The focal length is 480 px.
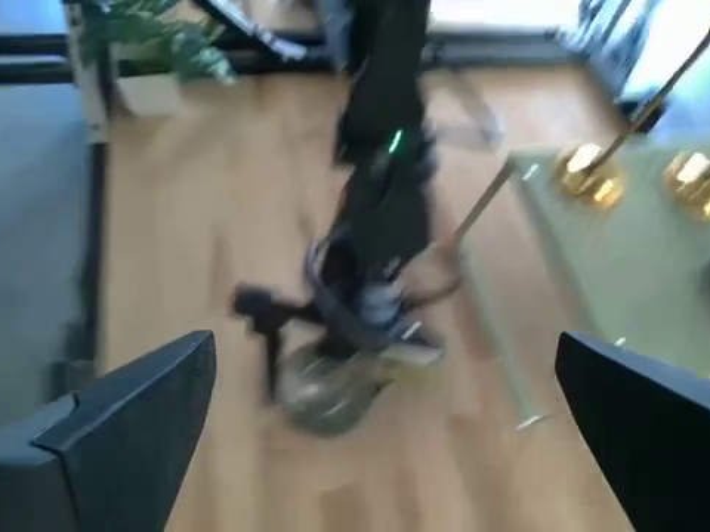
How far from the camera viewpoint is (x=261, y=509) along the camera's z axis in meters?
0.416

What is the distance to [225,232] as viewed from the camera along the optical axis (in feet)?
1.793

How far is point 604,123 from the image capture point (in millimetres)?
737

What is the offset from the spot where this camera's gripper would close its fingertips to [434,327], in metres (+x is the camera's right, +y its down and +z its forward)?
(0.077, 0.049, 0.417)

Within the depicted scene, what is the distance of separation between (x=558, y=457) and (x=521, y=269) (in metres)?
0.214

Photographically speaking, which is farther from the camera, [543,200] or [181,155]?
[181,155]

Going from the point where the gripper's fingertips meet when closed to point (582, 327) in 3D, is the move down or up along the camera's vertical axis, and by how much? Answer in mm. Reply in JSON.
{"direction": "down", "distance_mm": 30}

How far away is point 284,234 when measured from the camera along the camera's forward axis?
1.828ft

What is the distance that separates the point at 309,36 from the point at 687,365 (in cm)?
63.6

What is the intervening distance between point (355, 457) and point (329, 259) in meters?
0.205

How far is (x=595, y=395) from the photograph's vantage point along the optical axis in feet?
0.305

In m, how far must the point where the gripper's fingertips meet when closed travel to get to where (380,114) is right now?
0.279

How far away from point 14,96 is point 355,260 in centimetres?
181.7

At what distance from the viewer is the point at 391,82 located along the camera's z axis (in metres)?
0.346

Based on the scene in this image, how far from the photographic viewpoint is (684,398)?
0.073 metres

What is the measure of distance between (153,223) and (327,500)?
0.346m

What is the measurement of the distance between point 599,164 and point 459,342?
8.88 inches

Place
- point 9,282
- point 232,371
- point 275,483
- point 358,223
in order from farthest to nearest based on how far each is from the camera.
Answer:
point 9,282 > point 232,371 > point 275,483 > point 358,223

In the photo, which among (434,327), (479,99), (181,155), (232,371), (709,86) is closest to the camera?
(232,371)

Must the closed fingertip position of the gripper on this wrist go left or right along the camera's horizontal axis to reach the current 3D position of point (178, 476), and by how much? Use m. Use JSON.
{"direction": "left", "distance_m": 0.043}

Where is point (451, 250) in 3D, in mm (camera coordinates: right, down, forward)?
(117, -19, 580)

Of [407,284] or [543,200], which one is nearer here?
[543,200]

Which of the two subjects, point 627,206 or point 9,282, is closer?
point 627,206

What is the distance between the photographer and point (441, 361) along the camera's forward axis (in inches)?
20.02

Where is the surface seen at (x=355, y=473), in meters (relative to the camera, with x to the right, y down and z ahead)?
(0.001, 0.192, 0.442)

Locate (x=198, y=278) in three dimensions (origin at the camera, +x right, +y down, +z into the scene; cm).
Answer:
(-16.8, 1.3, 51.4)

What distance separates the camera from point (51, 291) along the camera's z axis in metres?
1.303
